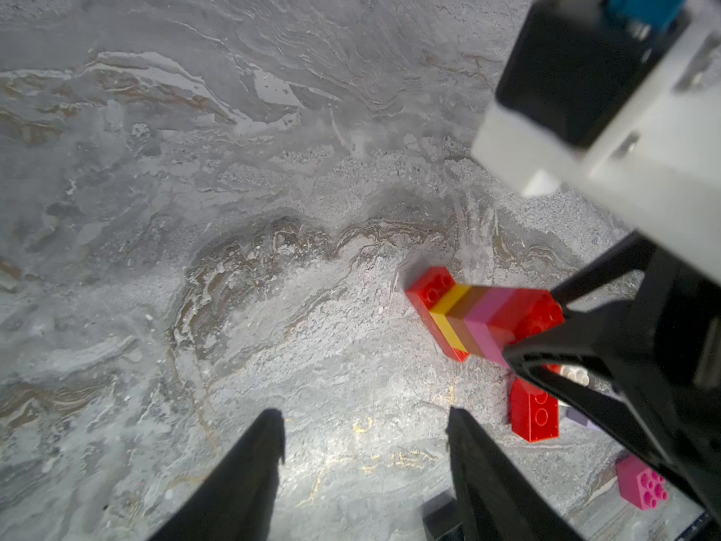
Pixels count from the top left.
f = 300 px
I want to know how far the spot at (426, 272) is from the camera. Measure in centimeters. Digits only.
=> 24.2
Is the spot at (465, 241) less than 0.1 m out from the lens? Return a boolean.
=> false
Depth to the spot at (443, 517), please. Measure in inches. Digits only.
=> 9.3
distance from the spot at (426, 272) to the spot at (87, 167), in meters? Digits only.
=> 0.230
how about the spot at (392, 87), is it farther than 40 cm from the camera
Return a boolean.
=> false
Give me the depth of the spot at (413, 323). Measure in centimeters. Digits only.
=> 24.0
